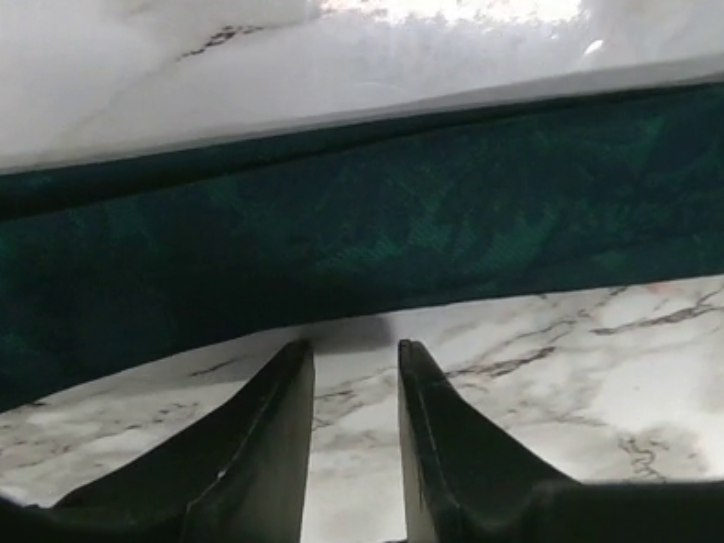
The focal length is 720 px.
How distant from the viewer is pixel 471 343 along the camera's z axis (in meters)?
0.164

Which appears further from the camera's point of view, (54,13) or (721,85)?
(721,85)

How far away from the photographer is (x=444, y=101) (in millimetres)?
124

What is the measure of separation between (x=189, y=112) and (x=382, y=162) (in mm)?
32

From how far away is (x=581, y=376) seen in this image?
0.183 m

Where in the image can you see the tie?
[433, 222]

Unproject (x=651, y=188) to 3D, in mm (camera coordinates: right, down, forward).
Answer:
(55, -16, 133)

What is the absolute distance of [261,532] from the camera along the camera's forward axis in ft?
0.298

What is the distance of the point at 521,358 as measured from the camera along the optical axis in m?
0.172

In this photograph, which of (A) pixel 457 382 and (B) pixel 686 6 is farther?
(A) pixel 457 382

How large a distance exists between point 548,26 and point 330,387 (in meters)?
0.088

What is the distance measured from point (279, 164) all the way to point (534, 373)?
9.3cm

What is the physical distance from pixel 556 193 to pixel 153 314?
0.074 m

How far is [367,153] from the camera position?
4.65 inches

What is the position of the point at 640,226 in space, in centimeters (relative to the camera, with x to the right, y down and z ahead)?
(5.5, -0.9, 14.0)

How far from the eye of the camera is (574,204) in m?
0.132

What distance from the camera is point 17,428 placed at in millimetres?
144

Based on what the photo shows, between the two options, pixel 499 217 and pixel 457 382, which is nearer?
pixel 499 217
